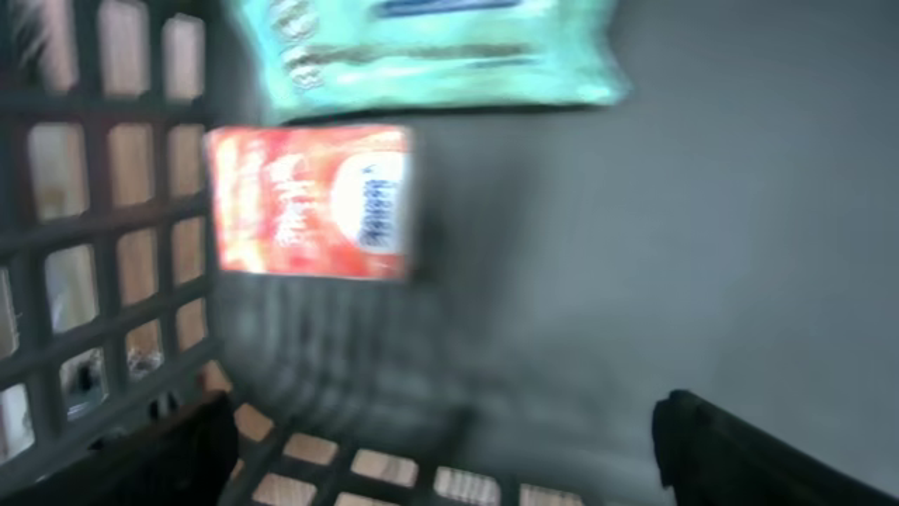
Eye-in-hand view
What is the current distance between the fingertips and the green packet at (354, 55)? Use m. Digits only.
0.117
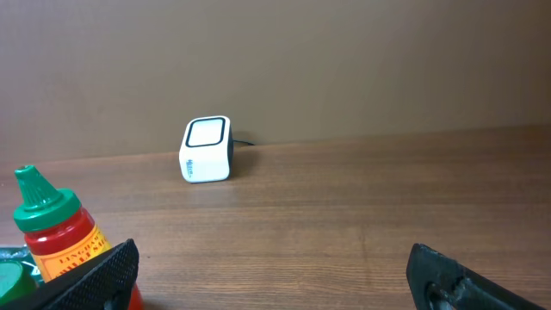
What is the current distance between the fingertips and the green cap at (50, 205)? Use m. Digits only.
0.197
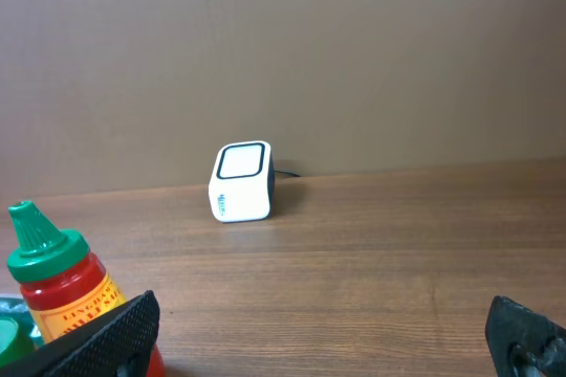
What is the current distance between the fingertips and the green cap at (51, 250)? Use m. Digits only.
0.198
